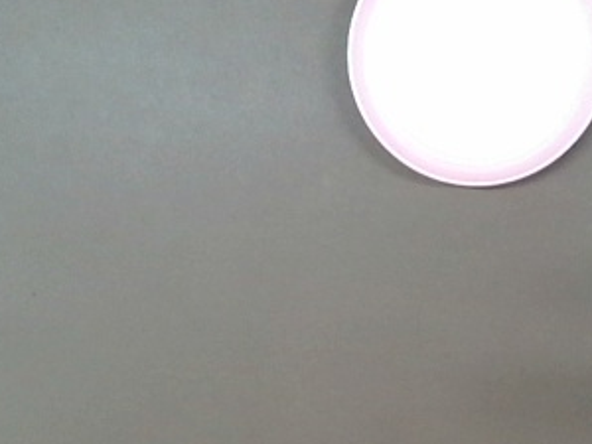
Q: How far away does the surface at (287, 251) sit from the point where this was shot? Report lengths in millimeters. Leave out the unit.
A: 638
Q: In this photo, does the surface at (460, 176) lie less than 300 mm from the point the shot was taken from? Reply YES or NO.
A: NO
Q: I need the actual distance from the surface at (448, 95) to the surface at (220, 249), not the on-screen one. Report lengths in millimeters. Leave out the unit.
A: 224
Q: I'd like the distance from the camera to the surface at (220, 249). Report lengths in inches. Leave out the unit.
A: 25.5
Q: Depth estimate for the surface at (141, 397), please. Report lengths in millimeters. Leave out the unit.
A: 670
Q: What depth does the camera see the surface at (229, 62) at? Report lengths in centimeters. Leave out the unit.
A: 63.4
